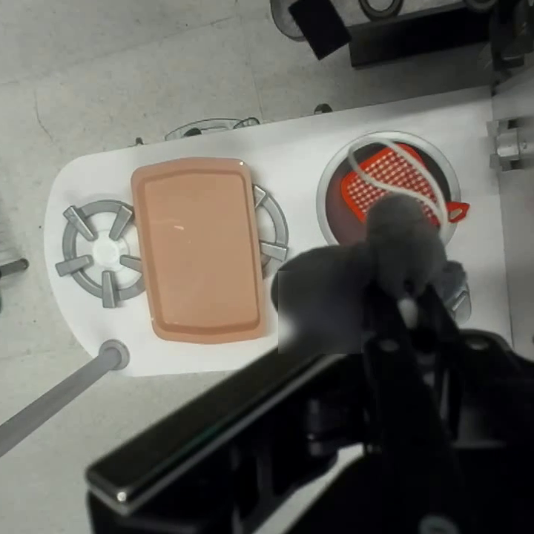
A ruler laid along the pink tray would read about 23 centimeters.
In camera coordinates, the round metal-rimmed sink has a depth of 64 centimeters.
